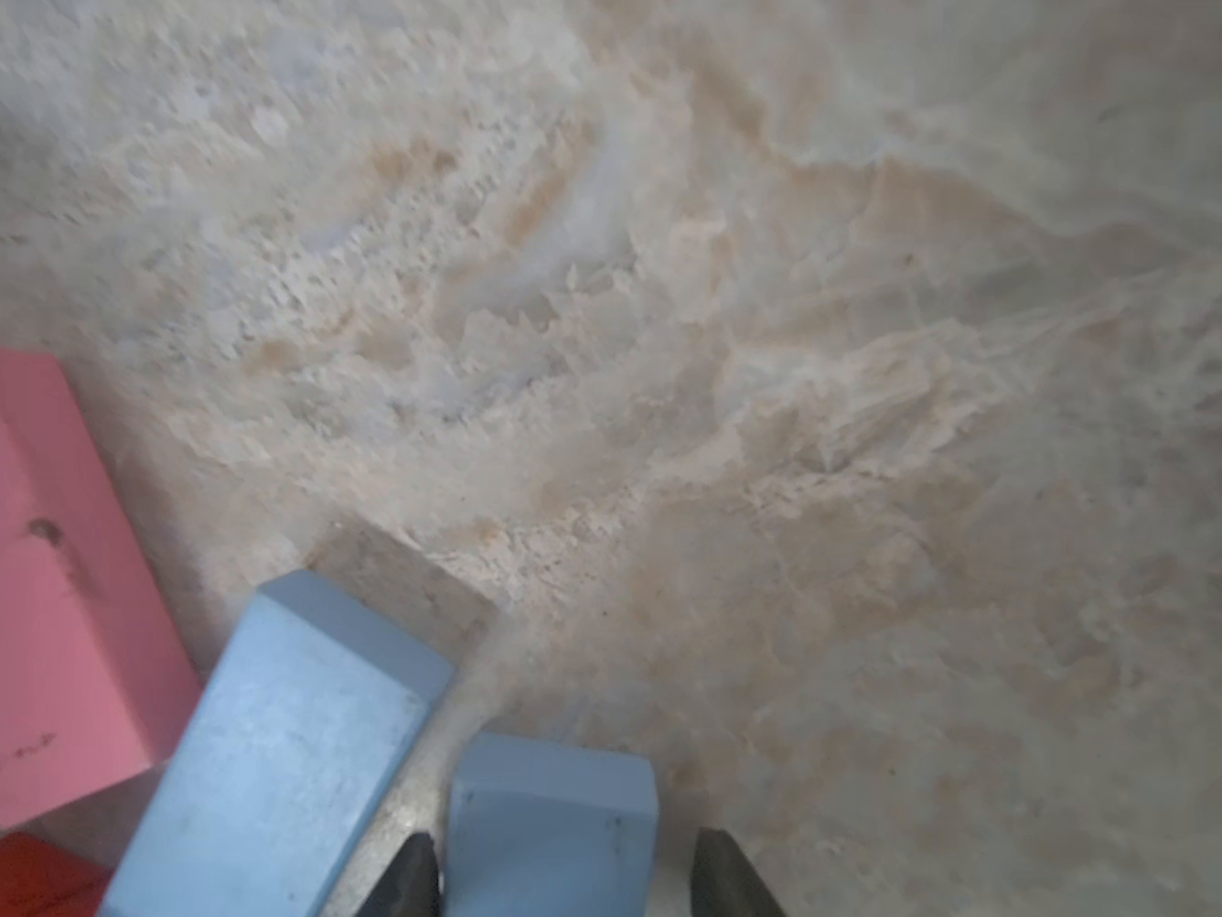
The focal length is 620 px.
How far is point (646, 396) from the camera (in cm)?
9.7
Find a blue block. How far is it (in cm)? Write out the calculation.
Location: (320, 694)
Edge pixels: (174, 755), (350, 852)
Span in the image = √((350 - 174)² + (852 - 755)²) = 201 px
Actual span ≈ 2.9 cm
Depth = focal length × actual span / span in the image = 620 × 2.9 / 201 = 8.9 cm
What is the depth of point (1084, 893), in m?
0.099
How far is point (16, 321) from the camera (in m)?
0.103
